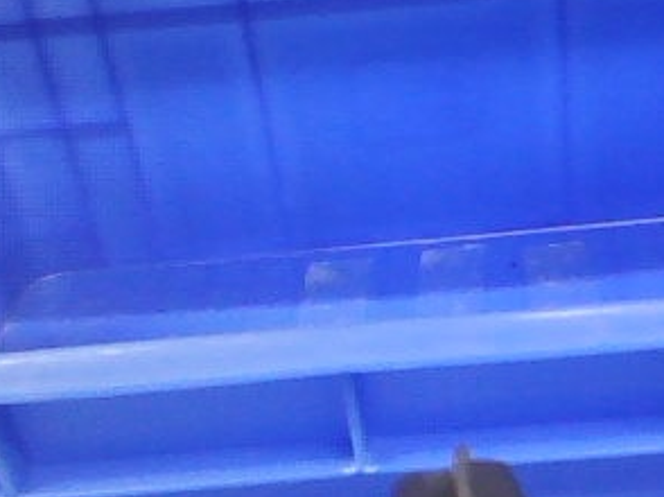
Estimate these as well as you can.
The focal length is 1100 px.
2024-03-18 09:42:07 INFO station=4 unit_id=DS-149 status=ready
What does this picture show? It is a blurry close-up of a blue, plastic-looking object with a pale ledge and ribs, with a clear strip along it and a dark shape at the bottom edge.
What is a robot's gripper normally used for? It is used for grasping, holding and moving objects.
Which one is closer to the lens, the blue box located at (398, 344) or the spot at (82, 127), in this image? the blue box located at (398, 344)
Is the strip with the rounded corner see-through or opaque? See-through
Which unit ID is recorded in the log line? DS-149
